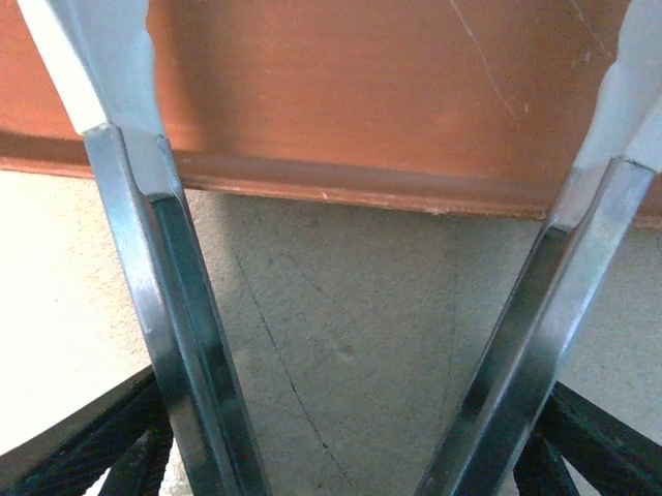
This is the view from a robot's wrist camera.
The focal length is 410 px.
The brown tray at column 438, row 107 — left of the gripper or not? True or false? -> False.
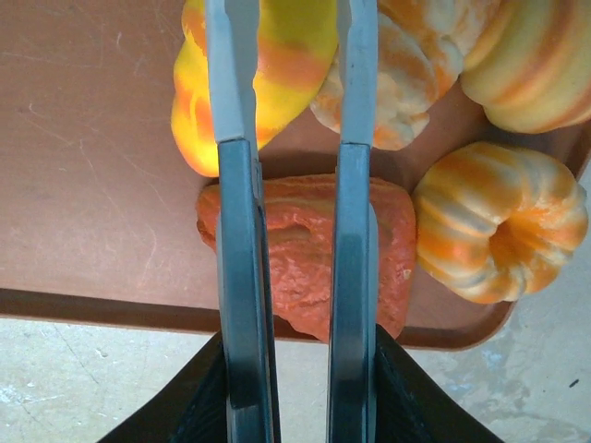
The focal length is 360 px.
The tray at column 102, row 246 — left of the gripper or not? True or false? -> True.
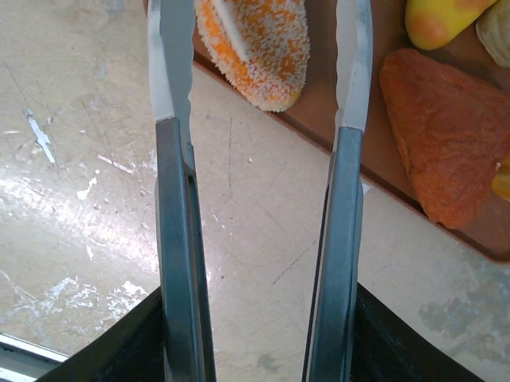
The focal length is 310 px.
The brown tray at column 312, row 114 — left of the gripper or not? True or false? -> False.
